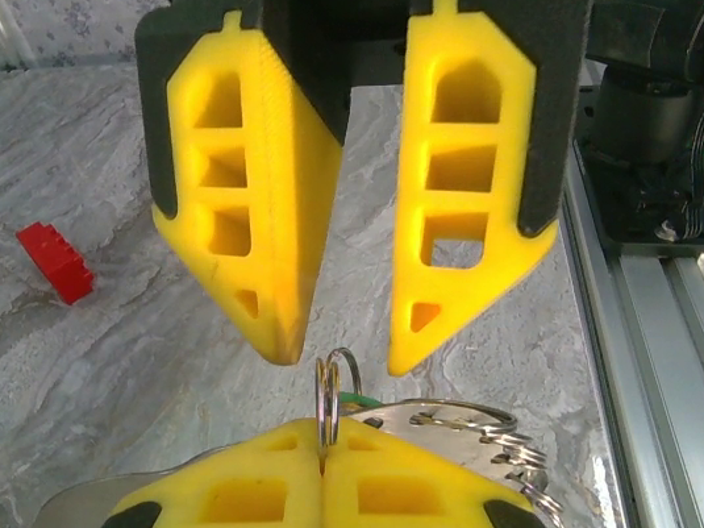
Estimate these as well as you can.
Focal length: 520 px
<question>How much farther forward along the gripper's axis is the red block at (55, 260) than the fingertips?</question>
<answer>23.6 cm along the approach axis.</answer>
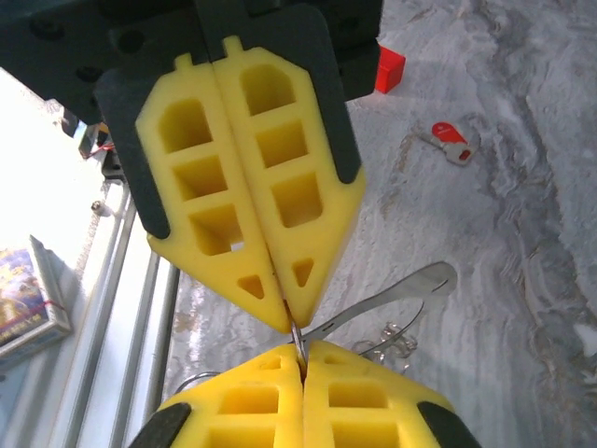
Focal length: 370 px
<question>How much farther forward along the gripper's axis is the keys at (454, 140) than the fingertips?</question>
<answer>27.4 cm along the approach axis.</answer>
